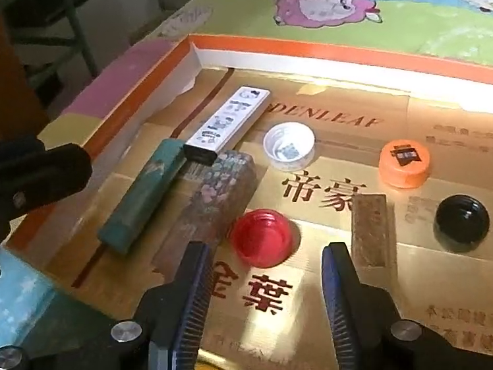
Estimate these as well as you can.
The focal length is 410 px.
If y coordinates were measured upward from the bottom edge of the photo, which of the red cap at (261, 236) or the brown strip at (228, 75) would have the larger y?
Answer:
the brown strip
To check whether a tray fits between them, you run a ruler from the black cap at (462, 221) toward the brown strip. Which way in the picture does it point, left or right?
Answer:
left
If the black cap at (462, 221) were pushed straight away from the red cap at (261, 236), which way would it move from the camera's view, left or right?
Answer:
right
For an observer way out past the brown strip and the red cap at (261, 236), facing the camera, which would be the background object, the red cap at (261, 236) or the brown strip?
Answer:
the red cap
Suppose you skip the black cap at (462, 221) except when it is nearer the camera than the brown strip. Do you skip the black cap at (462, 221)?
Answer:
no
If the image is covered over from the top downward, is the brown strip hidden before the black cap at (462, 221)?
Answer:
yes
